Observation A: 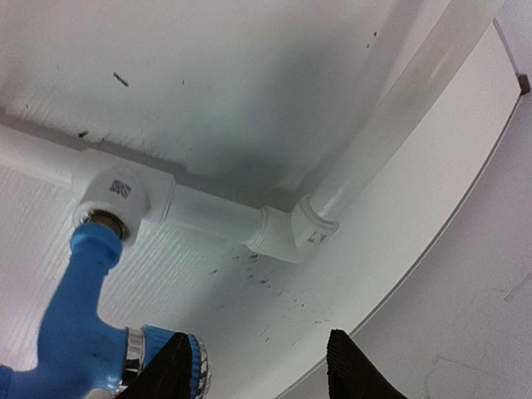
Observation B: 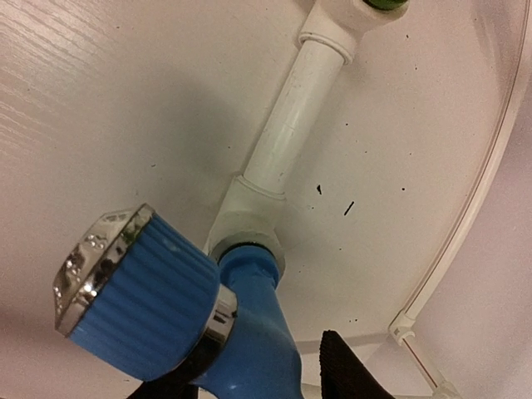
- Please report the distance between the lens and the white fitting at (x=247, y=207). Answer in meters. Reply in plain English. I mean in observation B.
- That's 0.163 meters.
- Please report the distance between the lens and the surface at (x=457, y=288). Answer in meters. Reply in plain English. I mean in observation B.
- 0.456 meters, roughly.
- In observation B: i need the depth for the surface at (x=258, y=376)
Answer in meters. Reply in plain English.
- Approximately 0.066 meters.
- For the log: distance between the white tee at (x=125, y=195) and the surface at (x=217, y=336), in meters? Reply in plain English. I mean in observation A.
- Estimated: 0.159 meters.
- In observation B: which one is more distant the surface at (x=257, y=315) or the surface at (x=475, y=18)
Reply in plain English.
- The surface at (x=475, y=18) is more distant.
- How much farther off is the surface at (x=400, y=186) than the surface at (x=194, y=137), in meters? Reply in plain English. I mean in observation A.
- That's about 0.054 meters.
